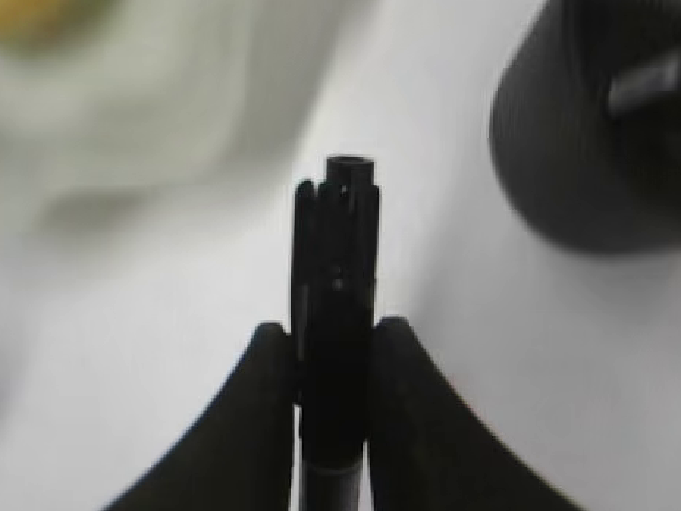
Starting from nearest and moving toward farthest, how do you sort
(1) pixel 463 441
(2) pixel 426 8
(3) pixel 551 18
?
(1) pixel 463 441, (3) pixel 551 18, (2) pixel 426 8

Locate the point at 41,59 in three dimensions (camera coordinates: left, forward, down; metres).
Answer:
(0.082, 0.199, -0.054)

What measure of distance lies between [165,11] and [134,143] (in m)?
0.04

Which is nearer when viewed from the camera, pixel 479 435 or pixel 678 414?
pixel 479 435

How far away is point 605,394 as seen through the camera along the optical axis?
8.05 inches

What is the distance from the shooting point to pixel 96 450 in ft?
0.70

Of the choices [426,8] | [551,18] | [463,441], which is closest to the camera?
[463,441]

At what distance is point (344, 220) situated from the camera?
10.6 centimetres

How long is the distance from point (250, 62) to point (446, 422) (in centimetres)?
13.6

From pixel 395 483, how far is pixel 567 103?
77 millimetres

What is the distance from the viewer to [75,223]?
205 millimetres

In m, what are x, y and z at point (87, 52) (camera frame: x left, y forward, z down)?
(0.070, 0.197, -0.056)

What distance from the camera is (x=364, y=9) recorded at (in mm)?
192

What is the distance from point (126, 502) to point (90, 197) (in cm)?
14.7

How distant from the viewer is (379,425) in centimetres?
10.2

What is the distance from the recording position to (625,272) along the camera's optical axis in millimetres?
201

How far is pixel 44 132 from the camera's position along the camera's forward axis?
20.2 centimetres

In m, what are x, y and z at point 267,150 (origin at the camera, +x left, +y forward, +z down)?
(0.020, 0.200, -0.029)

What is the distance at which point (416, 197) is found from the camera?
0.20 metres

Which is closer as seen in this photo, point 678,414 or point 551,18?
point 551,18

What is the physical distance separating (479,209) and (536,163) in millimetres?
36

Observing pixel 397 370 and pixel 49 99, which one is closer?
pixel 397 370
